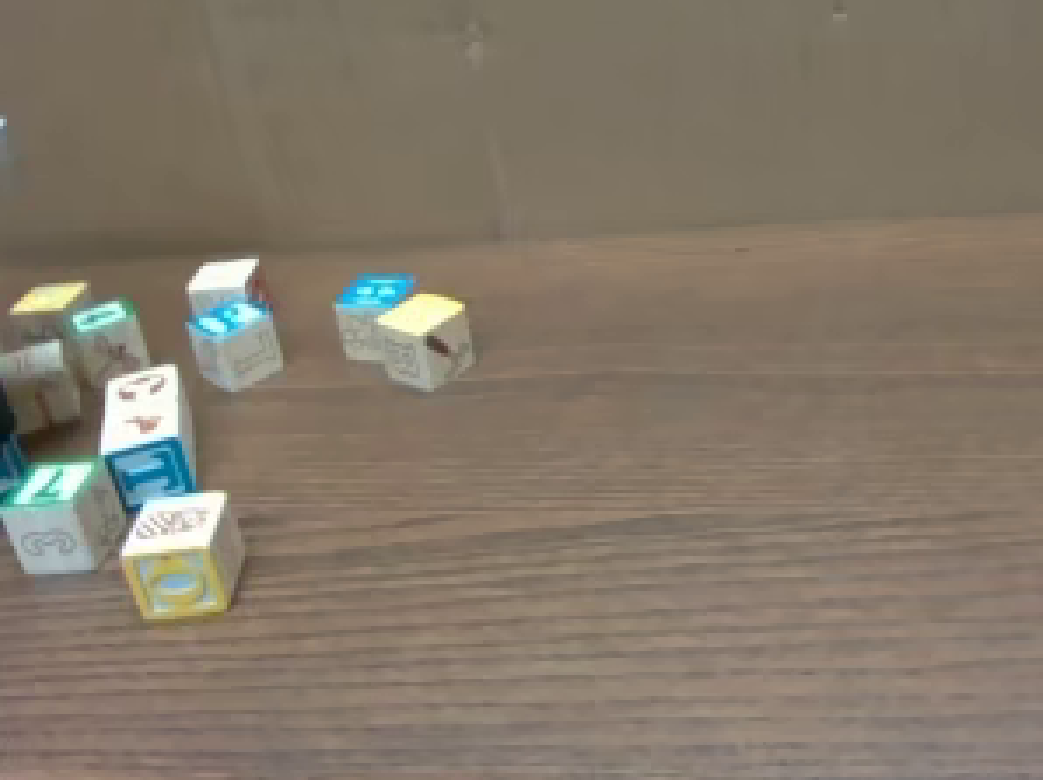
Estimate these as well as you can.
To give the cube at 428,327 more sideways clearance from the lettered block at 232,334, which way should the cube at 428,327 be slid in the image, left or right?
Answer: right
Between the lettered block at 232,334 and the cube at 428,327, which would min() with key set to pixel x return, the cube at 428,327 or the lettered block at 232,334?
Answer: the lettered block
